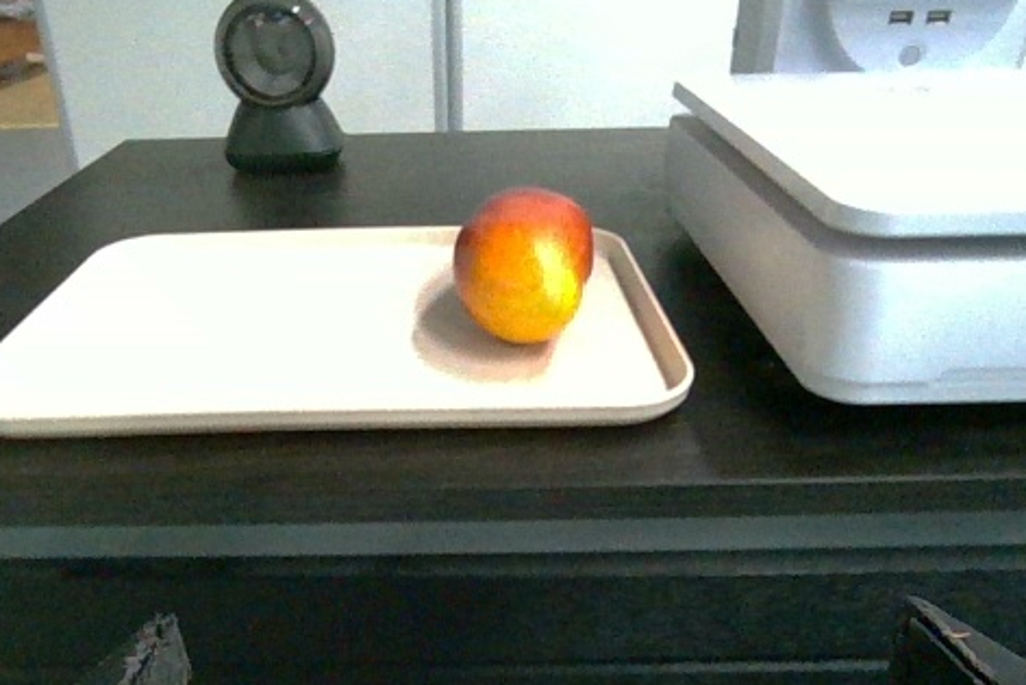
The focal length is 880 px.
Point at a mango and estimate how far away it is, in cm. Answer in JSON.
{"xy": [522, 264], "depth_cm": 37.6}
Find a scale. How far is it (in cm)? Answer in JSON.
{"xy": [914, 262], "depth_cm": 29.6}
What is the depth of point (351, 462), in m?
0.34
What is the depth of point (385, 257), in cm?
51.4
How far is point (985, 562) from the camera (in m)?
0.32
